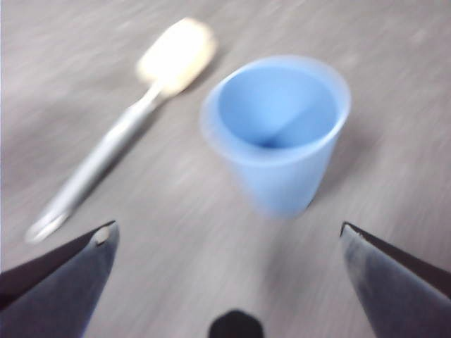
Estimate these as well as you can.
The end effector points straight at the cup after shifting 3.5 cm to the right and 2.0 cm up.
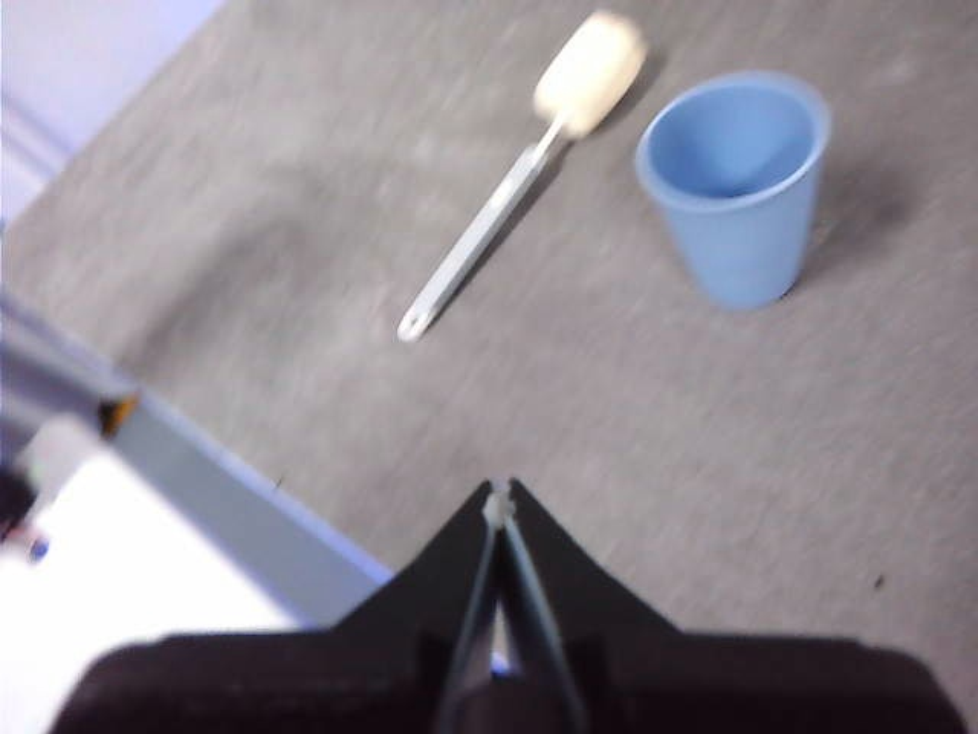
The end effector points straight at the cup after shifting 12.2 cm to the right and 4.1 cm up.
